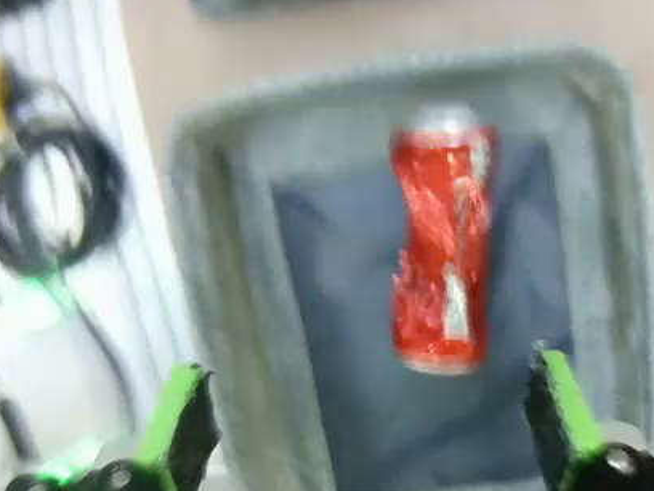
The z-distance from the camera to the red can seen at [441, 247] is 28.8 centimetres.
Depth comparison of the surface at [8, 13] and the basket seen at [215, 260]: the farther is the surface at [8, 13].
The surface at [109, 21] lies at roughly 49.5 centimetres from the camera.
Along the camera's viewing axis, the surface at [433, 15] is 31.2 centimetres out.
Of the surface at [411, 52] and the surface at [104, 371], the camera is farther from the surface at [104, 371].
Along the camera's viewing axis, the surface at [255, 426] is 32.0 centimetres out.
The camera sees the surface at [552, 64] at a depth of 24.9 centimetres.
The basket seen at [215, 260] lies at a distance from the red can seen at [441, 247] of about 11.5 centimetres.
